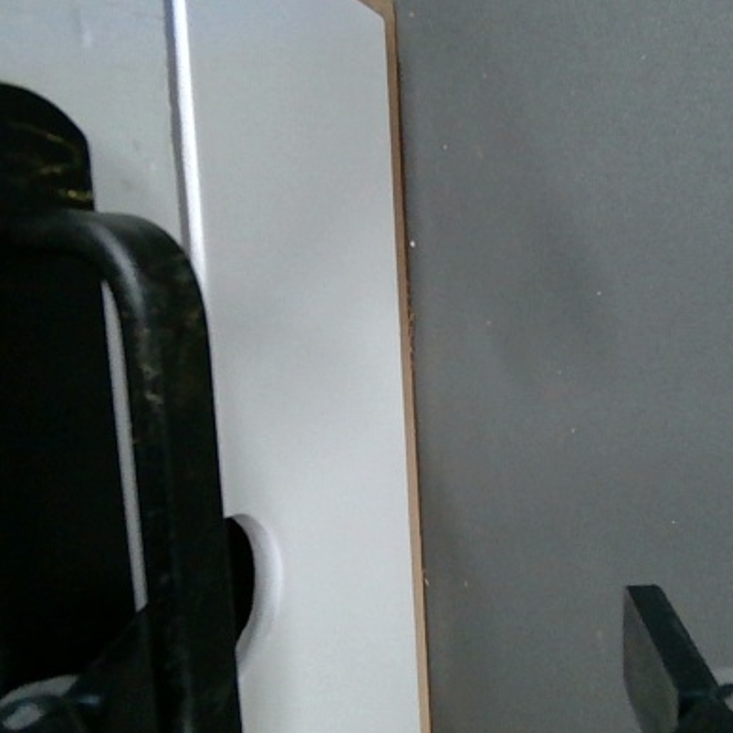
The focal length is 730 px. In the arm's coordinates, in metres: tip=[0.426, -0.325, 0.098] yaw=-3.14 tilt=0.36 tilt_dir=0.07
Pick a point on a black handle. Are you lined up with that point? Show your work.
Black handle: pixel (159, 388)
Spot straight below the gripper: (537, 496)
Error right in the picture ≈ -0.016 m
Error up in the picture ≈ 0.064 m
Picture right, in the arm's axes = (cos(yaw), sin(yaw)) = (cos(-3.14), sin(-3.14)) = (-1.000, -0.002)
Picture up, in the arm's axes = (-sin(yaw), cos(yaw)) = (0.002, -1.000)
Move = error right · picture right + error up · picture up = -0.016 · (-1.000, -0.002) + 0.064 · (0.002, -1.000) = (0.016, -0.064) m
New position = tip + move = (0.426, -0.325) + (0.016, -0.064) = (0.442, -0.389) m
Distance to move = √(0.016² + (-0.064)²) = 0.066 m
Lined up (within 0.02 m)? 0.066 ≥ 0.02, so no
